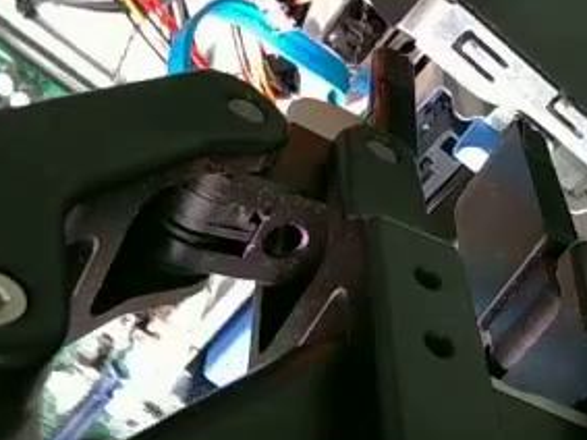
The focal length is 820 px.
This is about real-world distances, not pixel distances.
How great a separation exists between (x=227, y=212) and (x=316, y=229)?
0.042 feet

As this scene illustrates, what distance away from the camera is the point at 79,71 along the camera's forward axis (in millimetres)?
350

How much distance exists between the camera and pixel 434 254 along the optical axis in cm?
9.6

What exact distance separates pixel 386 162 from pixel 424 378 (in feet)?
0.146

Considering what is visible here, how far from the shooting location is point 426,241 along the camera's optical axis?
98 mm

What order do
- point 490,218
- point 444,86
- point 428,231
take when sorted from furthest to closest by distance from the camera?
point 444,86, point 490,218, point 428,231

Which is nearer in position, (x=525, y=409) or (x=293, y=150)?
(x=525, y=409)

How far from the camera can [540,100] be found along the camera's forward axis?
0.545 feet

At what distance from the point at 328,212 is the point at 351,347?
1.15 inches

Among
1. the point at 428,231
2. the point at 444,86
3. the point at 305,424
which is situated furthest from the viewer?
the point at 444,86

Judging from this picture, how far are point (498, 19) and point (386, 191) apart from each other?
0.210 ft

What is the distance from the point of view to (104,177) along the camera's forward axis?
0.301 feet

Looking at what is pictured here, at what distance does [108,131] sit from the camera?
0.098 m

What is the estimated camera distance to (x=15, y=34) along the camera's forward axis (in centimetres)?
34.5

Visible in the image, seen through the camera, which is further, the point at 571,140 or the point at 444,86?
the point at 444,86

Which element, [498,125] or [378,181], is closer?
[378,181]

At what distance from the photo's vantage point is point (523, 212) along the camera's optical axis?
0.134 metres

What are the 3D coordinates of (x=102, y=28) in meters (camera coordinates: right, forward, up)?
(-0.076, 0.342, 0.078)

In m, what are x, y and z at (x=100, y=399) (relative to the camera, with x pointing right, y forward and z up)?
(-0.092, 0.417, -0.087)

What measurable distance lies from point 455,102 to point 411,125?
0.195 feet

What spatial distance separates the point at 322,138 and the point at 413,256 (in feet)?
0.113

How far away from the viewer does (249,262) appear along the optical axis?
0.388 ft

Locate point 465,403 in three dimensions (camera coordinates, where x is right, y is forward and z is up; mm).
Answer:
(16, 77, -17)
